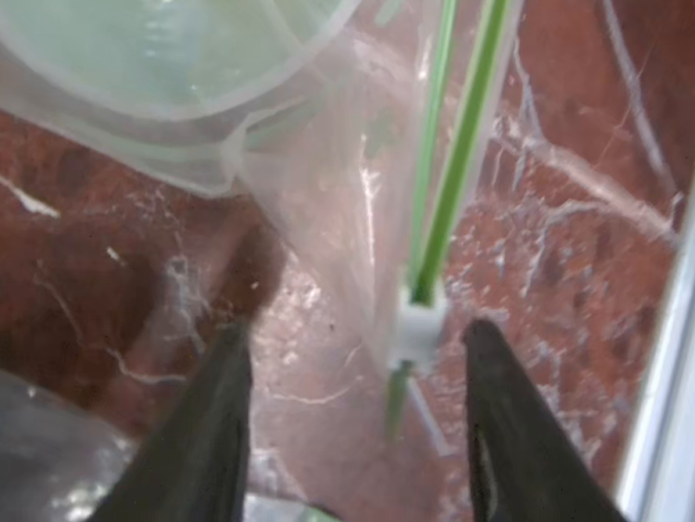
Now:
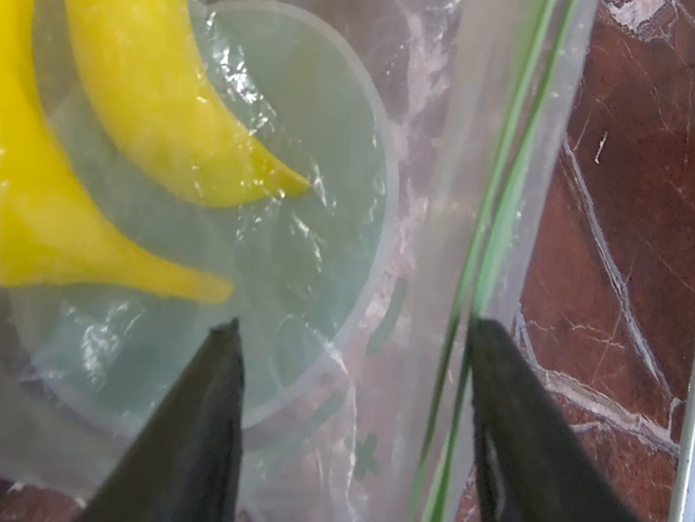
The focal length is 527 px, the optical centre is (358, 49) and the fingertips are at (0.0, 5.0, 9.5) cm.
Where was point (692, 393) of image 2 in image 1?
[694, 192]
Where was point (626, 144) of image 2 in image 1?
out of view
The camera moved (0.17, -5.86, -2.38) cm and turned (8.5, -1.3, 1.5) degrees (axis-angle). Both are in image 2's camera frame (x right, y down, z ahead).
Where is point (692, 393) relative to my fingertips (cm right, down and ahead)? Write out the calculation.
Match in image 1: (694, 192)
Lens distortion: small, but non-square pixels can throw off triangulation
Depth ~ 23.7 cm
Right of the camera ~ 15.1 cm
Down from the camera ~ 14.5 cm
Offset = (right, down, depth) - fingertips = (15.1, 14.5, 23.7) - (0.0, 5.0, 9.5) = (15.1, 9.5, 14.2) cm
Between the fingers? no
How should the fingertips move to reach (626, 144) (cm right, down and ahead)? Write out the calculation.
Match in image 1: out of view, so can't triangulate
Depth ~ 26.2 cm
Right of the camera ~ 13.3 cm
Down from the camera ~ 4.4 cm
Offset = (right, down, depth) - fingertips = (13.3, 4.4, 26.2) - (0.0, 5.0, 9.5) = (13.3, -0.6, 16.7) cm
Between the fingers? no
